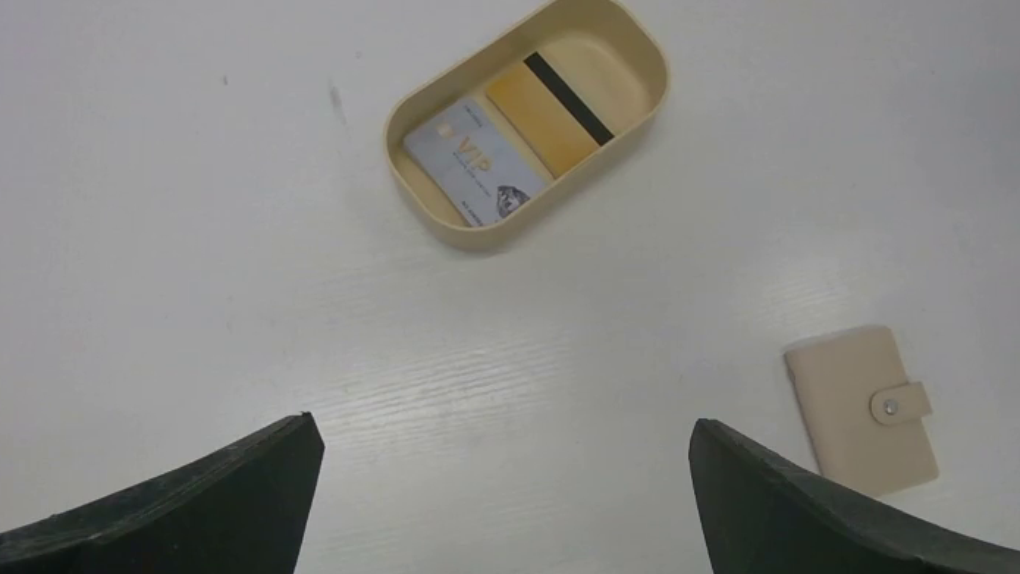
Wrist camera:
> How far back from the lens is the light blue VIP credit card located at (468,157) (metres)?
0.414m.
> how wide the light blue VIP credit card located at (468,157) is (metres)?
0.052m.
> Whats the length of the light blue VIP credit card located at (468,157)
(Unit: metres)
0.079m.
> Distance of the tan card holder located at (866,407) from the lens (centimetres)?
42.1cm.
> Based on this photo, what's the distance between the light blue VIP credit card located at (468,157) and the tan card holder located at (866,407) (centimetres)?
31.0cm.
